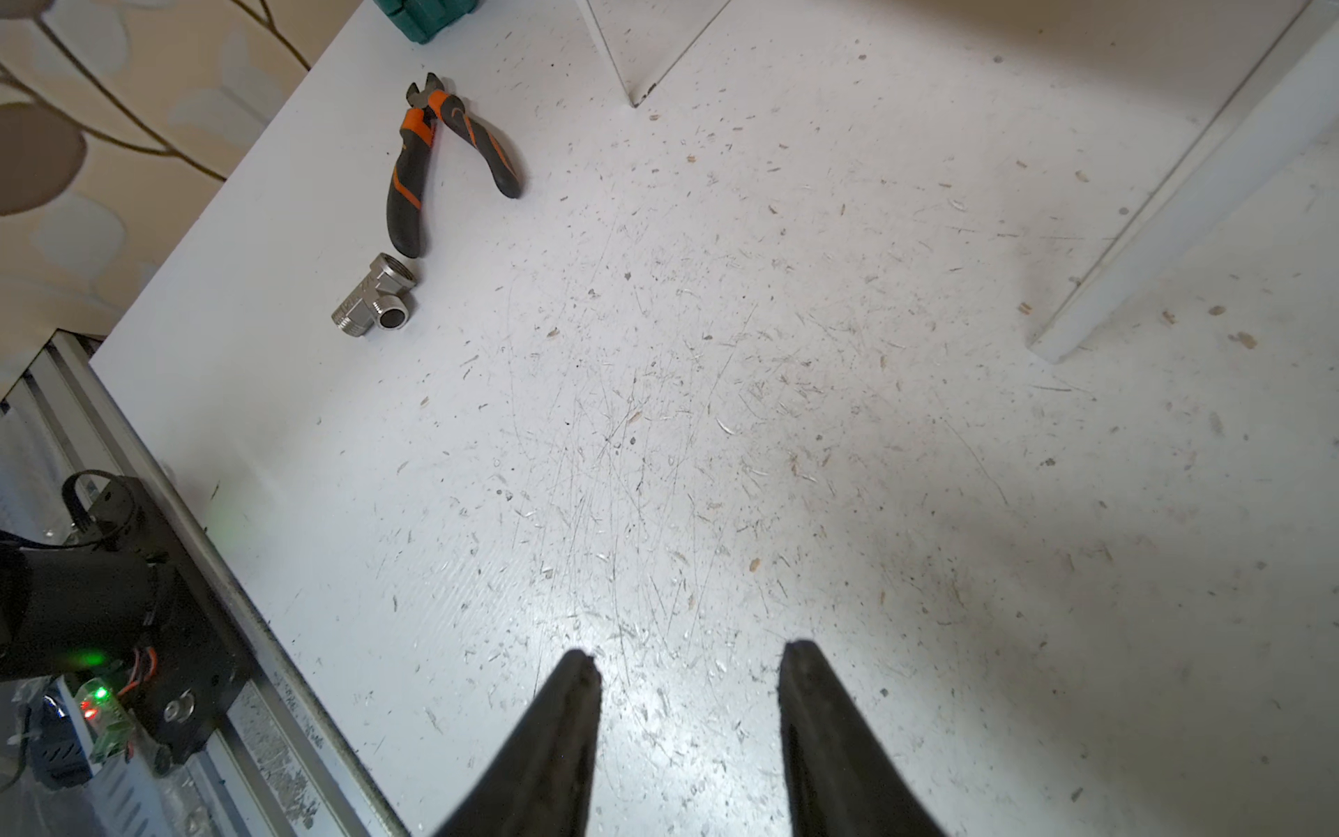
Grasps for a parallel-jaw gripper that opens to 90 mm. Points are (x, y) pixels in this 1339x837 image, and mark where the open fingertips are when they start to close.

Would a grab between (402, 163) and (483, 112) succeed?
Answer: Yes

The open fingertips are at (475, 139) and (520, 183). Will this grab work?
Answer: No

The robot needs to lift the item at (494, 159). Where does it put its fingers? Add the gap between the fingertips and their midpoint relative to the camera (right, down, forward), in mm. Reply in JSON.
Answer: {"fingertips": [[461, 162], [534, 160]], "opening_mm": 62, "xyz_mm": [-129, -162, 327]}

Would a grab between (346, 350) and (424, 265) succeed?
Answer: Yes

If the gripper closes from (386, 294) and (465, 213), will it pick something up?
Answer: No

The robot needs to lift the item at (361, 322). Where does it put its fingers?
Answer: [[345, 345], [420, 264]]

